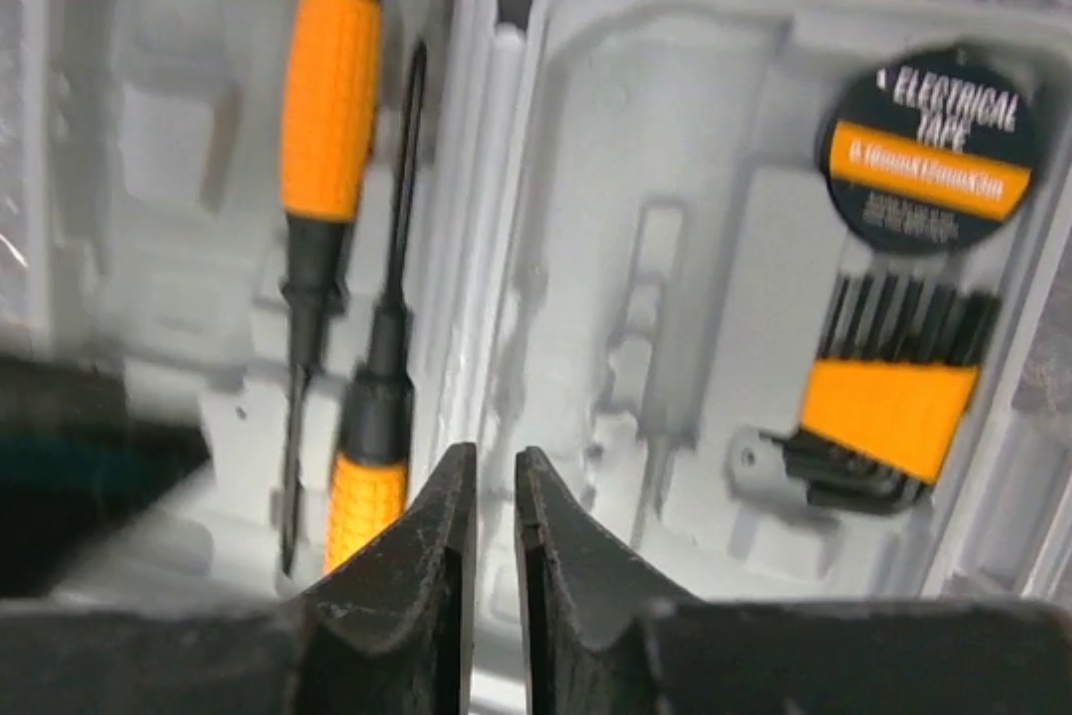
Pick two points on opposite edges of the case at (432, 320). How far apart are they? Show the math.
True size ≈ 26.5 cm
Edge pixels: (31, 271), (1014, 392)
Apparent size = √((1014 - 31)² + (392 - 271)²) = 990 px
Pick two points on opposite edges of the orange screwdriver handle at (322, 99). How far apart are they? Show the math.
True size ≈ 2.2 cm
Edge pixels: (286, 94), (372, 106)
Apparent size = √((372 - 286)² + (106 - 94)²) = 87 px
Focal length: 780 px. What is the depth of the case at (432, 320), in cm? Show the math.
Depth = focal length × true size / apparent size = 780 × 26.5 / 990 = 20.9 cm
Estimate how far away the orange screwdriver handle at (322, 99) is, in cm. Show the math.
Depth = focal length × true size / apparent size = 780 × 2.2 / 87 = 19.7 cm
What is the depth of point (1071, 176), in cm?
16.6
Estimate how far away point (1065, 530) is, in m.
0.202
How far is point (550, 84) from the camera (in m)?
0.192
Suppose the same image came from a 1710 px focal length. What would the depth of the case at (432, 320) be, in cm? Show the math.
Depth = focal length × true size / apparent size = 1710 × 26.5 / 990 = 45.8 cm
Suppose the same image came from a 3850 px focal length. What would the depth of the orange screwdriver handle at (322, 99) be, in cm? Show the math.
Depth = focal length × true size / apparent size = 3850 × 2.2 / 87 = 97.4 cm
